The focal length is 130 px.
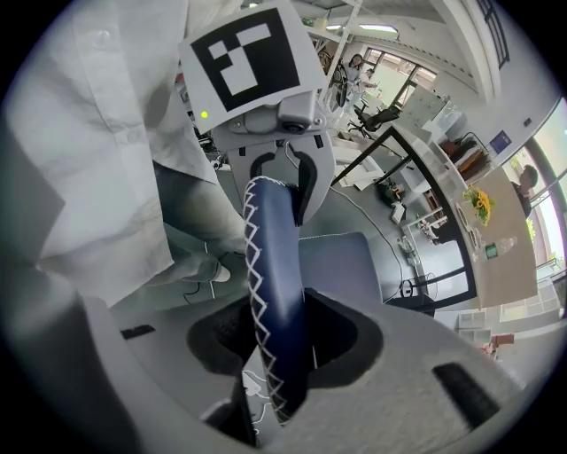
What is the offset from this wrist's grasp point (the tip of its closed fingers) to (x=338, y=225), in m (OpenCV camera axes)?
(0.476, -0.021, 0.996)

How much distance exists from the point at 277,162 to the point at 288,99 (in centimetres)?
130.1

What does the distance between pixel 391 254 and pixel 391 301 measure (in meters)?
0.429

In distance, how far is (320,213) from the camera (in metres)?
1.122

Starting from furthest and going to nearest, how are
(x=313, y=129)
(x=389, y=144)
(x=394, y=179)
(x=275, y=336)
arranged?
1. (x=389, y=144)
2. (x=394, y=179)
3. (x=313, y=129)
4. (x=275, y=336)

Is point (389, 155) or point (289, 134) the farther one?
point (389, 155)

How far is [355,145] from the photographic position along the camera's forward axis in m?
1.784

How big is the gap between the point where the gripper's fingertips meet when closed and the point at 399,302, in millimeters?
1223

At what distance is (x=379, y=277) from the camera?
3.216ft

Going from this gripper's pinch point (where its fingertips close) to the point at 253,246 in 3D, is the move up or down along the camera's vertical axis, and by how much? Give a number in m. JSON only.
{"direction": "up", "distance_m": 0.038}

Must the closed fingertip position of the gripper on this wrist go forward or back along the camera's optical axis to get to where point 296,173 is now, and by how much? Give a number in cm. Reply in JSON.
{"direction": "forward", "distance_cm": 115.0}

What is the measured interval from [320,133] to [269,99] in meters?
0.056

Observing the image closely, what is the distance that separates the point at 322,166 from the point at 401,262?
60.70 inches

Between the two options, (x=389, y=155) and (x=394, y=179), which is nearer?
(x=394, y=179)

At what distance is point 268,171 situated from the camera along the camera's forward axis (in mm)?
1205

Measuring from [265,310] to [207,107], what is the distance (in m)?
0.128

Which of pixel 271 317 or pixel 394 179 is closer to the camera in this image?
pixel 271 317

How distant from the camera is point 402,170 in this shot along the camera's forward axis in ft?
5.722

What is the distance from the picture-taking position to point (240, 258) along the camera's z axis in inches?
34.15

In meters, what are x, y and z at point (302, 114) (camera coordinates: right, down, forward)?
(0.012, -0.073, 0.077)

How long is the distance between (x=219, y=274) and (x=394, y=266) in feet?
4.851

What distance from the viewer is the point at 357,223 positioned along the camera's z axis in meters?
1.136

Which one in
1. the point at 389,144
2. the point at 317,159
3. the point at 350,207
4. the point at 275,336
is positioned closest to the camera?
the point at 275,336

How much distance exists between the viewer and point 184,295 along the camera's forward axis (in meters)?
0.694

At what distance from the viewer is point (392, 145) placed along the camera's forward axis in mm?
2279

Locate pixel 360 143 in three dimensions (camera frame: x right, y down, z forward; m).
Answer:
(1.305, -1.354, 1.933)

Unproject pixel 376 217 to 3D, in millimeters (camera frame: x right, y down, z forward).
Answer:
(940, -42, 1202)
